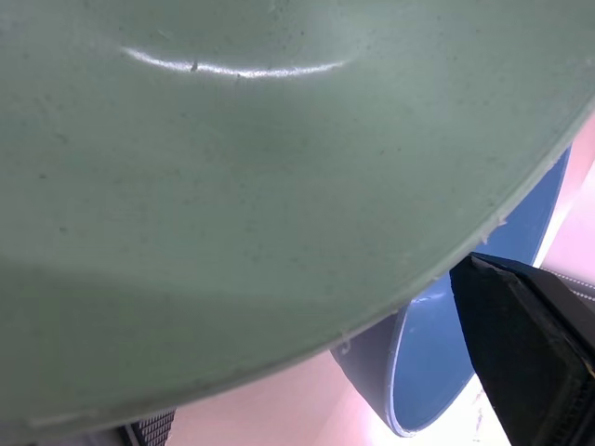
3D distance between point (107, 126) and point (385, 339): 0.079 m
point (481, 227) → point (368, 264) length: 0.027 m
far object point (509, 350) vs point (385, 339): Point (385, 339)
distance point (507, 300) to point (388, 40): 0.063 m
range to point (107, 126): 0.070 m
